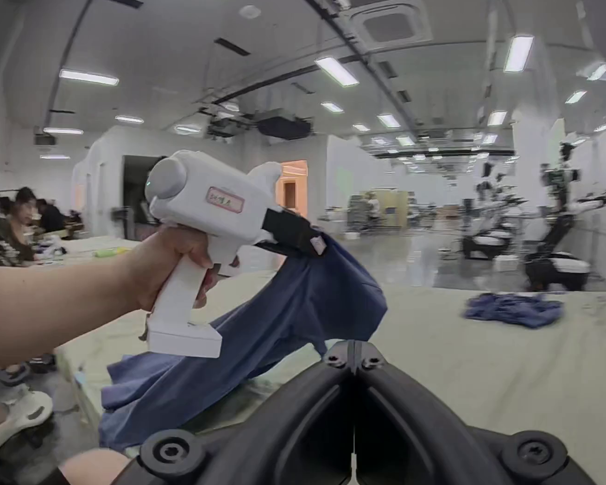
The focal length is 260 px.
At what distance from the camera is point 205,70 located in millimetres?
6671

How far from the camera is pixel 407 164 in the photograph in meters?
7.79

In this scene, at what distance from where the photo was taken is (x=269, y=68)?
260.18 inches

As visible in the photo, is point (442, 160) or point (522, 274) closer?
point (522, 274)

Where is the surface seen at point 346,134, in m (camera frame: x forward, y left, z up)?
(8.402, -1.395, 3.677)

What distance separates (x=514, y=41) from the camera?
225.8 centimetres

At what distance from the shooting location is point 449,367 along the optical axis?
485mm

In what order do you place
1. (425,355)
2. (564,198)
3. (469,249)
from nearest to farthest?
(425,355), (564,198), (469,249)

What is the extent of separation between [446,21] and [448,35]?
61.4 cm

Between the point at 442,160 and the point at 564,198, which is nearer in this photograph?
the point at 564,198

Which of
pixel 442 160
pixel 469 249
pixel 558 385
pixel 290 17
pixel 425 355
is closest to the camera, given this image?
pixel 558 385

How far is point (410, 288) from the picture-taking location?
42.67 inches

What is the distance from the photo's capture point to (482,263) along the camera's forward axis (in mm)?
3379

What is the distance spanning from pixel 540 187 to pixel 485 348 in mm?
5980

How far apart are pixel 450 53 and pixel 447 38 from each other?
59.5cm

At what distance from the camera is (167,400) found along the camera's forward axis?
1.125 ft

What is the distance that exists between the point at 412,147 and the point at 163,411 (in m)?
8.85

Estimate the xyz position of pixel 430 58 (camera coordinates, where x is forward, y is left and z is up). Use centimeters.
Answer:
(554.1, -330.6, 517.5)

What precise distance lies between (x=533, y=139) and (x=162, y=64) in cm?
1004.9

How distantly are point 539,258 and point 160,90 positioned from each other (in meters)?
10.24

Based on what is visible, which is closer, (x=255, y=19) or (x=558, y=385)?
(x=558, y=385)

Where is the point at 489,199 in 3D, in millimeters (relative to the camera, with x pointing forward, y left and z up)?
(3310, -2821, 659)

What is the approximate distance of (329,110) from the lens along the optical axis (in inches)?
327.67
